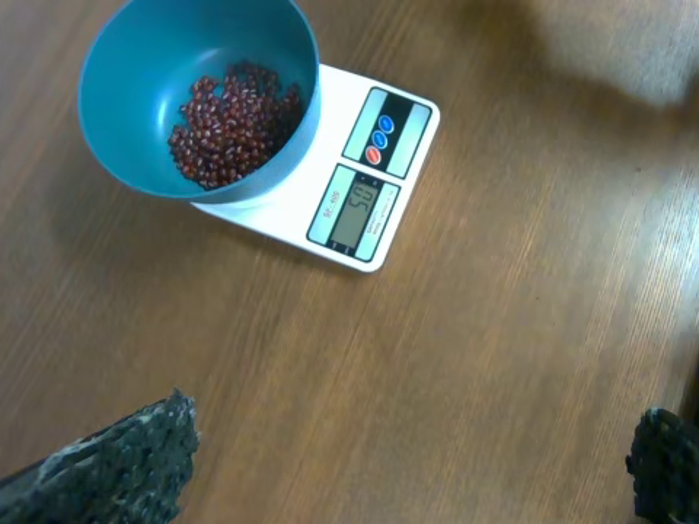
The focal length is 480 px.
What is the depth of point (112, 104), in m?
0.338
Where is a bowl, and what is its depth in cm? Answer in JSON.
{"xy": [117, 72], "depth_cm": 34.1}
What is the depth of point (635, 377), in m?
0.353
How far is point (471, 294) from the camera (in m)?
0.374
